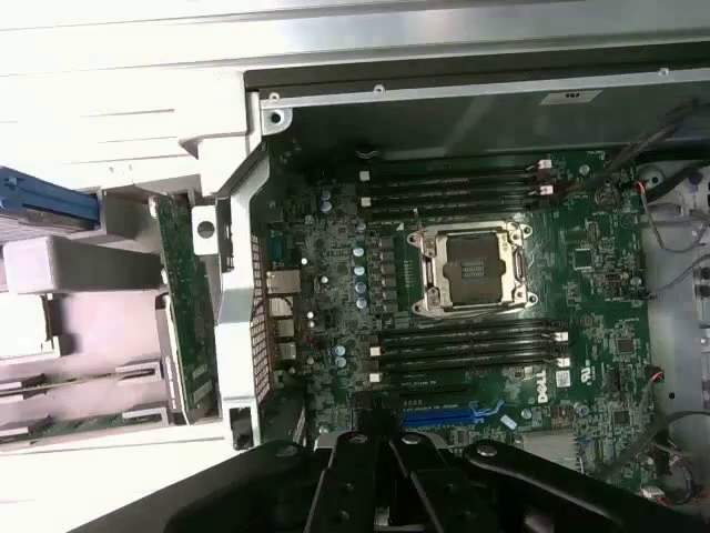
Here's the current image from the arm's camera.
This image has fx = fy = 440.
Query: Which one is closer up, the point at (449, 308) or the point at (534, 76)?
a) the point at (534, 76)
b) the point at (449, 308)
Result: a)
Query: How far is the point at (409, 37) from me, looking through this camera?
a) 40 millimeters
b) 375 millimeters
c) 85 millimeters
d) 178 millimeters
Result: b)
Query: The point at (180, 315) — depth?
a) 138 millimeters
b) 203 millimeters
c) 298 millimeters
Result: c)
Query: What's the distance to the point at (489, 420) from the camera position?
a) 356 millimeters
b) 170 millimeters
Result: a)
